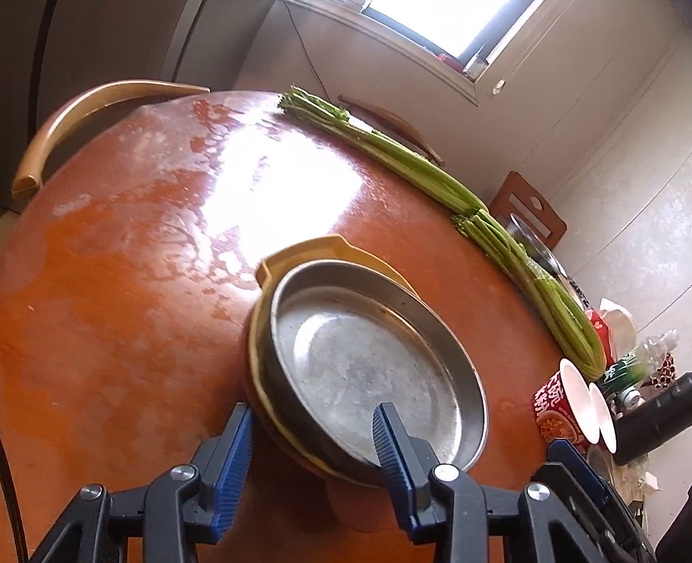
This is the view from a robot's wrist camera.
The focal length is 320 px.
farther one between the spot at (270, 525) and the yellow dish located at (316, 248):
the yellow dish located at (316, 248)
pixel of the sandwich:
not in this picture
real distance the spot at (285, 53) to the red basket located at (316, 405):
no red basket in view
